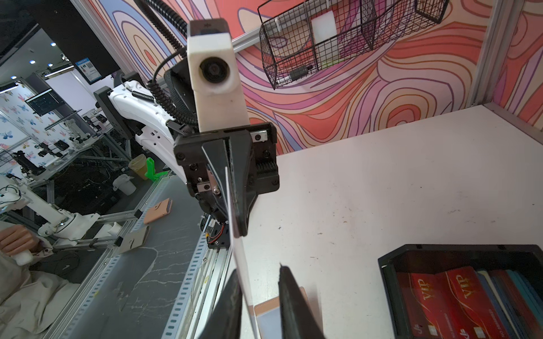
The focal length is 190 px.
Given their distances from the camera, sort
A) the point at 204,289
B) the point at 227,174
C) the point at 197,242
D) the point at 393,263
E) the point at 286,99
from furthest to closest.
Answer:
the point at 286,99
the point at 197,242
the point at 204,289
the point at 393,263
the point at 227,174

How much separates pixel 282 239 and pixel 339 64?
1.693 ft

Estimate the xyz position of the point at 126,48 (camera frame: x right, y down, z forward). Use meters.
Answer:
(-0.449, -0.374, 0.625)

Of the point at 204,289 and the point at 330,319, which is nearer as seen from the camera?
the point at 330,319

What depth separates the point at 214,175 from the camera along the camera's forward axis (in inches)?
6.28

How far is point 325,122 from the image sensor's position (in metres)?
0.701

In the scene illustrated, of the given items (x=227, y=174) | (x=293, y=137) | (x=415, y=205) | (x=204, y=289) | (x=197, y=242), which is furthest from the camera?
(x=293, y=137)

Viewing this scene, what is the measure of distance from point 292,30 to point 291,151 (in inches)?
15.64

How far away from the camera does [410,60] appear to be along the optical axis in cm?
54.7

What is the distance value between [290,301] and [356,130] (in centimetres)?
73.9

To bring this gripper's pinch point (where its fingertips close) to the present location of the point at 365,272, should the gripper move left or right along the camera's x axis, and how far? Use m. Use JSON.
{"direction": "right", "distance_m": 0.199}

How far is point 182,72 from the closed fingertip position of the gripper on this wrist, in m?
0.222

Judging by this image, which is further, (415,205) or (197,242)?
(197,242)

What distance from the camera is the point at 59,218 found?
79.9 centimetres

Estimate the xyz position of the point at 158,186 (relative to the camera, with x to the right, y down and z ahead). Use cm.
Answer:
(-50.8, 7.8, 93.1)

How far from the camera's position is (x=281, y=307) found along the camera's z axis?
81mm

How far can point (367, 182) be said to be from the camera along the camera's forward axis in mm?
503

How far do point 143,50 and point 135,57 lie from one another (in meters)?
0.044

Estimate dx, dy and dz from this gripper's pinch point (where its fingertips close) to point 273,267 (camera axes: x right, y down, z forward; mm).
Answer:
(26, 161, 345)

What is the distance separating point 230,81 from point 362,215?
430 mm

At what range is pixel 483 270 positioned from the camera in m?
0.280

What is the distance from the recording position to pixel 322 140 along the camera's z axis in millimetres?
747

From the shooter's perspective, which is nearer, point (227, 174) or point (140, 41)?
point (227, 174)

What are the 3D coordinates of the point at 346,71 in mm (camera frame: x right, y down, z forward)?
(263, -286, 591)

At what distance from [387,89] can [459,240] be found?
445 millimetres

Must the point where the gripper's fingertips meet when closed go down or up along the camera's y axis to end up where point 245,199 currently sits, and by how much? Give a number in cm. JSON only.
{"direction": "up", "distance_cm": 3.0}

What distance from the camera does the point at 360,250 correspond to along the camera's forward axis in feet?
1.297
